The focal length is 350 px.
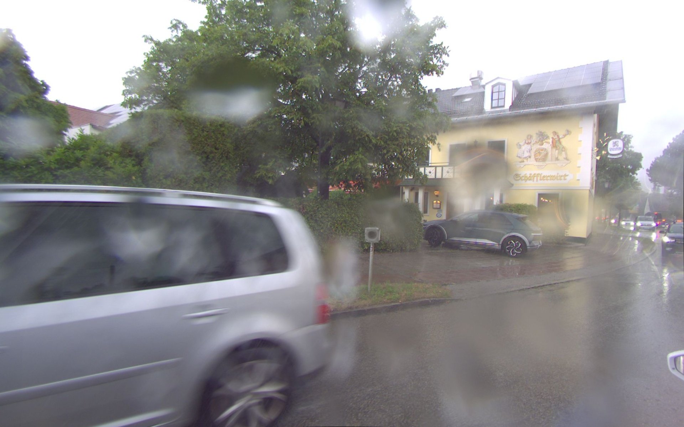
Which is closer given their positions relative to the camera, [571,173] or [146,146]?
[146,146]

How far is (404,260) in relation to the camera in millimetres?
9993

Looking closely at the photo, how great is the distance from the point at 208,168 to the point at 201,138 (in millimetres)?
663

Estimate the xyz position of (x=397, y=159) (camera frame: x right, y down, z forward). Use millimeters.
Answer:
(1616, -1651, 10671)

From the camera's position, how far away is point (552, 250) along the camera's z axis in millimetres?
17175

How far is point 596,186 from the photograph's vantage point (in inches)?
1268

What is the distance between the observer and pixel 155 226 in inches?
86.4

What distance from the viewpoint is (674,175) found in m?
63.2

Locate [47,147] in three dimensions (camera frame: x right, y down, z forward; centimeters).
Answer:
(-693, -154, 820)

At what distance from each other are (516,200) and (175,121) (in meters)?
14.6

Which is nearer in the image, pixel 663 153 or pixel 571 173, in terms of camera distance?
pixel 571 173

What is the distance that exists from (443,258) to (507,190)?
11.4 meters

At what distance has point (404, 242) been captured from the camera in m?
12.1

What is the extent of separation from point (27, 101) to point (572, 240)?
21.3 m

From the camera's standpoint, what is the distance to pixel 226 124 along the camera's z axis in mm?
8445

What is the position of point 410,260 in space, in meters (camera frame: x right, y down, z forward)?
(1.89, 1.23, 10.00)

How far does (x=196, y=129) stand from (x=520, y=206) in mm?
14211

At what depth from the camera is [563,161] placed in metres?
18.5

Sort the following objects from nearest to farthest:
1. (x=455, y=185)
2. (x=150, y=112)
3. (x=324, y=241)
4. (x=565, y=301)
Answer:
(x=324, y=241) < (x=150, y=112) < (x=565, y=301) < (x=455, y=185)

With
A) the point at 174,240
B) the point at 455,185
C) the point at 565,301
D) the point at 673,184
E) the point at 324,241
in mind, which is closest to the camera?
the point at 174,240

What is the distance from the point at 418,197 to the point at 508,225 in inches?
366

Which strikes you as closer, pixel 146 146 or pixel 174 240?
pixel 174 240

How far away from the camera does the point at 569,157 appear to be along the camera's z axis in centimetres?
1838
